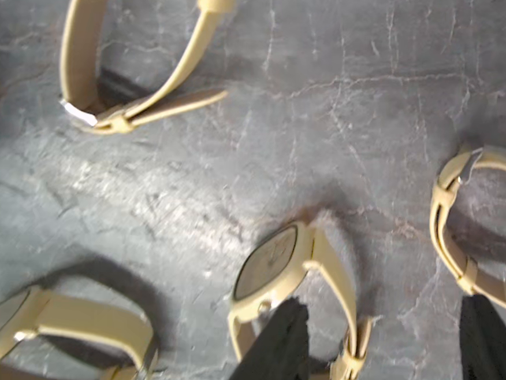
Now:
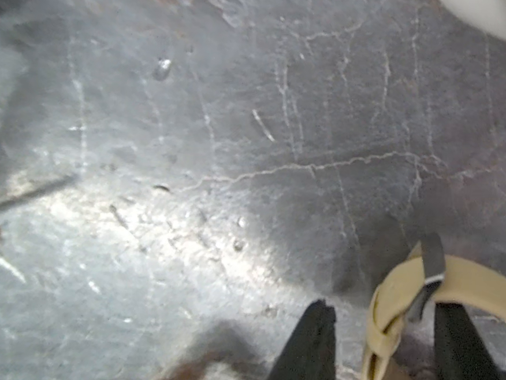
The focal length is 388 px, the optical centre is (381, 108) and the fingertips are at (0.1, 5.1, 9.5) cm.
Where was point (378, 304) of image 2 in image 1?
[441, 173]
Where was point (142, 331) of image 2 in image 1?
[283, 179]
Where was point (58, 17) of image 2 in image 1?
out of view
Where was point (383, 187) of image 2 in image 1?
[445, 96]
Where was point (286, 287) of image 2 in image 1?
[377, 160]
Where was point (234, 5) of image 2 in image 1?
out of view
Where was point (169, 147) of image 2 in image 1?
[318, 57]
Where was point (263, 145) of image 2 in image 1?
[373, 61]
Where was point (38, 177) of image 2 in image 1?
[240, 68]
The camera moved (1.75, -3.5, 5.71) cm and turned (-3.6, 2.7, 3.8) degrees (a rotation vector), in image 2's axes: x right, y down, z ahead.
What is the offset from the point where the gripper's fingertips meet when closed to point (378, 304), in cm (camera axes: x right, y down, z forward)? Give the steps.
Same point in image 1: (441, 173)
Lens distortion: small
With the camera's turn undone = (441, 173) rotated by (3.6, -2.7, -3.8) degrees = (425, 144)
Shift in y = 144 - 304 = -160 px
Pixels from centre = 144 - 108 = 36 px
Depth = (focal length * move down - pixels from centre * move ahead) / shift = (388 * (-3.5) - 36 * 5.71) / (-160) = (-1358 - 205.56) / (-160) = -1563.56 / (-160) = 9.8 cm
Right of the camera ≈ -0.1 cm
Down from the camera ≈ 4.6 cm
Offset = (right, down, depth) - fingertips = (-0.1, 4.6, 9.8) - (0.1, 5.1, 9.5) = (-0.2, -0.5, 0.3) cm
If I closed now, would that point be between the fingertips? yes
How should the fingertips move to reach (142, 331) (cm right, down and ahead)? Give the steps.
Same point in image 1: (283, 179)
Lens distortion: small
With the camera's turn undone = (283, 179) rotated by (3.6, -2.7, -3.8) degrees = (269, 162)
Shift in y = 162 - 331 = -169 px
Pixels from centre = 162 - 108 = 54 px
Depth = (focal length * move down - pixels from centre * move ahead) / shift = (388 * (-3.5) - 54 * 5.71) / (-169) = (-1358 - 308.34) / (-169) = -1666.34 / (-169) = 9.9 cm
Right of the camera ≈ -6.1 cm
Down from the camera ≈ 5.3 cm
Offset = (right, down, depth) - fingertips = (-6.1, 5.3, 9.9) - (0.1, 5.1, 9.5) = (-6.2, 0.2, 0.4) cm
If I closed now, would that point be between the fingertips? no
